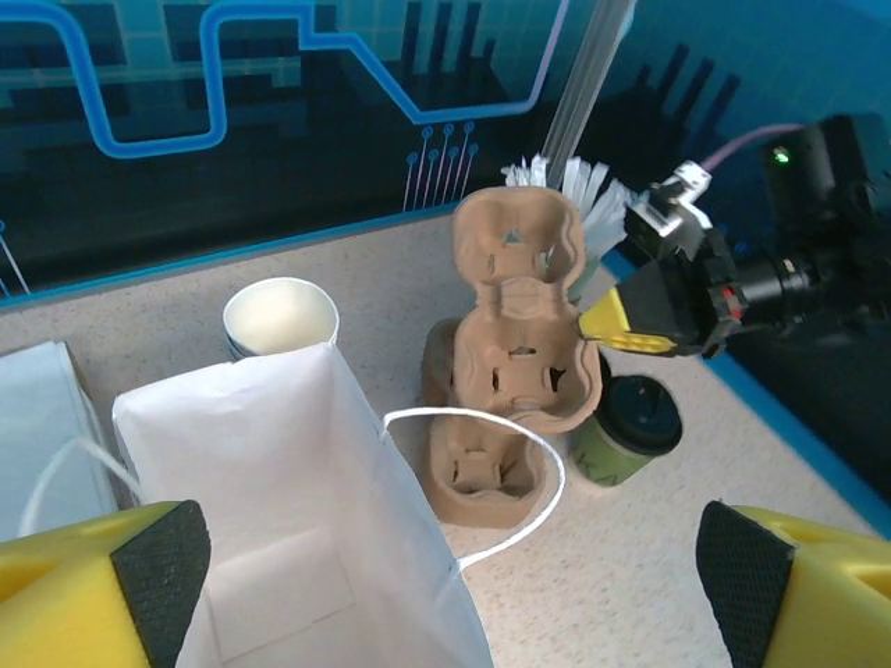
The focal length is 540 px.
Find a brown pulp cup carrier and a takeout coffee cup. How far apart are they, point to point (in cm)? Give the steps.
Brown pulp cup carrier: at (515, 361), depth ≈ 43.4 cm
Takeout coffee cup: at (273, 316), depth ≈ 44.7 cm
Gap across the image ≈ 20.1 cm
Depth gap = 44.7 - 43.4 = 1.3 cm
Straight-line distance = √(gap across the image² + depth gap²) = √(20.1² + 1.3²) = 20.1 cm
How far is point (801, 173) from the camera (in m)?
0.358
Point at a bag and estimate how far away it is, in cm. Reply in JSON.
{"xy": [336, 571], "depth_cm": 47.6}
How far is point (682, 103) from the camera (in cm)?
73.8
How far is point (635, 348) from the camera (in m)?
0.399
